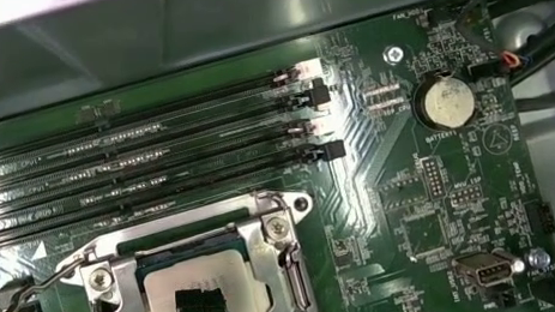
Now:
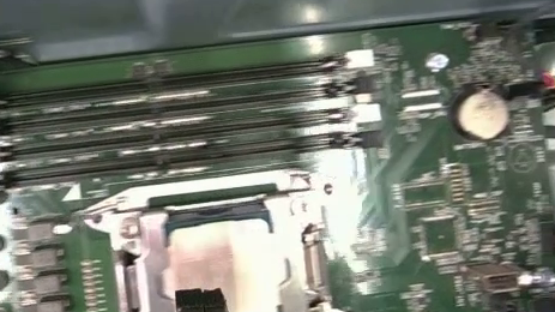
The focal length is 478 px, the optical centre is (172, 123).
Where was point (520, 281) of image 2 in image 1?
[513, 269]
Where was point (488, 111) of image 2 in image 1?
[452, 98]
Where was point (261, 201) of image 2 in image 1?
[234, 228]
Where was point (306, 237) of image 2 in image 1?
[284, 258]
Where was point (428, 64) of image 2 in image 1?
[385, 58]
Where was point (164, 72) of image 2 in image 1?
[112, 112]
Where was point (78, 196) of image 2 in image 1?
[45, 253]
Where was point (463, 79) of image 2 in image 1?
[423, 68]
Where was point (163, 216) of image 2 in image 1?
[134, 262]
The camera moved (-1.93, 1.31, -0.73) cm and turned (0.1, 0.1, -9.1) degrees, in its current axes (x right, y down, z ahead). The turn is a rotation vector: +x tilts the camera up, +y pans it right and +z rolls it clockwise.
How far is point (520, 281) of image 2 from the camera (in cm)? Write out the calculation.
In image 1: (513, 269)
Lens distortion: too large to triangulate
Depth by eye ≈ 18.5 cm
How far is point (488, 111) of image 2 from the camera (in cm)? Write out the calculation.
In image 1: (452, 98)
Lens distortion: small
With the camera's turn undone = (452, 98) rotated by (-0.1, -0.1, 9.1) degrees = (451, 143)
Parallax in x = 451 − 488 = -37 px
Pixels from centre = 451 − 172 = 279 px
Depth = (focal length × move right − pixels from centre × move ahead) ÷ parallax = (478 × (-1.93) − 279 × (-0.73)) ÷ (-37) = (-922.54 − (-203.67)) ÷ (-37) = -718.87 ÷ (-37) = 19.4 cm
